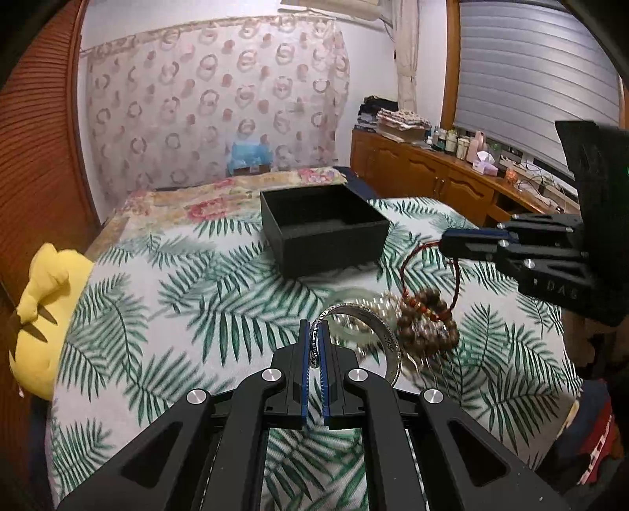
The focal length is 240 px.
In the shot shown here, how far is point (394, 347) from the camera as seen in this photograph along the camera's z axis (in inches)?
5.32

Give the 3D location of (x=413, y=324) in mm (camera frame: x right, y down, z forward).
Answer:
(87, 50, 195)

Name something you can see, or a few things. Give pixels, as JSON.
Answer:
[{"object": "silver bangle", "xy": [387, 345]}, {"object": "red cord", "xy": [428, 271]}]

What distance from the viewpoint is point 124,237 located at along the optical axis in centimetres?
76.7

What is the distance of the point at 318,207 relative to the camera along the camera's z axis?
35.9cm

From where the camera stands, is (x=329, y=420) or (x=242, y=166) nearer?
(x=329, y=420)

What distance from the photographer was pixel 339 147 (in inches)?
83.90

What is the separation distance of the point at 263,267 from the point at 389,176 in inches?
70.06

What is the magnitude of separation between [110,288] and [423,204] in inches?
22.60

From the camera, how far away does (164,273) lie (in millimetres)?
263

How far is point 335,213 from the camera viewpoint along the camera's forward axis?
0.373 metres

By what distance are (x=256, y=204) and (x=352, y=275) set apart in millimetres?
934

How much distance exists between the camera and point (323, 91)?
67.01 inches

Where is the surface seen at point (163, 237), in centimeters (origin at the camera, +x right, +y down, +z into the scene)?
(-23.7, -4.8, 32.7)

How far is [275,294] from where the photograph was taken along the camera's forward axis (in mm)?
250

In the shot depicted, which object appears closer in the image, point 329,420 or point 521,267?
point 329,420

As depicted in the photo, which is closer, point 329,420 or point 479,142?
point 329,420

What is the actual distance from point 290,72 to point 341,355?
2.210m
